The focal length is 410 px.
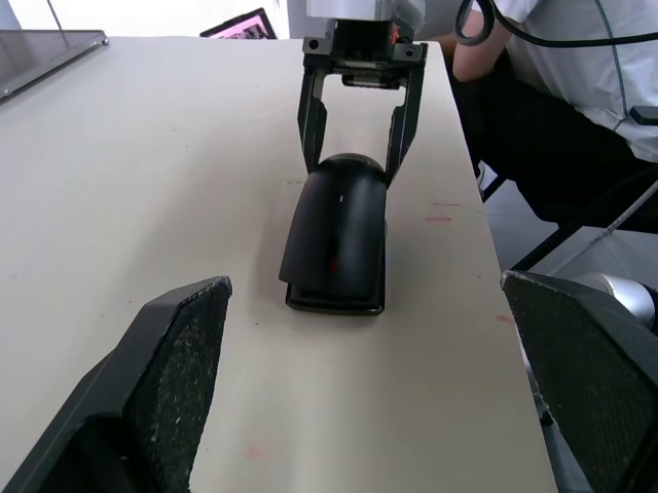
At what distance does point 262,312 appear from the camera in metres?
0.232

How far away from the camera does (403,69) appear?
0.257m

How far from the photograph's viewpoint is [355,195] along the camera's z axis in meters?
0.253

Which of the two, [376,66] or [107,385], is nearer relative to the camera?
[107,385]

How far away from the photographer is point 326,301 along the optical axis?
23.2 centimetres

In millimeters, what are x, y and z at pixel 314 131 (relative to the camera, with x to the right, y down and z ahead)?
(-12, -82, 283)

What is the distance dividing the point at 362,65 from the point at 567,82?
72.6cm

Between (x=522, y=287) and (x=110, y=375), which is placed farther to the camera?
(x=522, y=287)

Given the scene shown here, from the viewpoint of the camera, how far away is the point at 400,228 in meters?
0.295

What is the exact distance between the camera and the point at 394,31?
0.250m

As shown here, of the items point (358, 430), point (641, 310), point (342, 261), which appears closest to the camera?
point (358, 430)

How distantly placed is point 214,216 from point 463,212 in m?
0.188

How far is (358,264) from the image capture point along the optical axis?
234 mm

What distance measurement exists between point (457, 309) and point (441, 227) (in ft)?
0.266

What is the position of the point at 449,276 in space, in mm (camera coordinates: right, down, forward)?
(74, 16, 254)

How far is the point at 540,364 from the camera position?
0.288 feet

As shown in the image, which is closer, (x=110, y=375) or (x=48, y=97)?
(x=110, y=375)

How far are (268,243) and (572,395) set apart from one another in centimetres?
22.4

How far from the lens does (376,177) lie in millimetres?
269

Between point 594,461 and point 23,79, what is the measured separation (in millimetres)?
664

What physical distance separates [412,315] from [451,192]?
14.2cm

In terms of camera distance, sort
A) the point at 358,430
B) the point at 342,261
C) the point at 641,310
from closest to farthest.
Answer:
the point at 358,430 → the point at 342,261 → the point at 641,310

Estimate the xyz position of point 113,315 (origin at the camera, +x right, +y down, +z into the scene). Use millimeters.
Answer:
(-126, 38, 234)
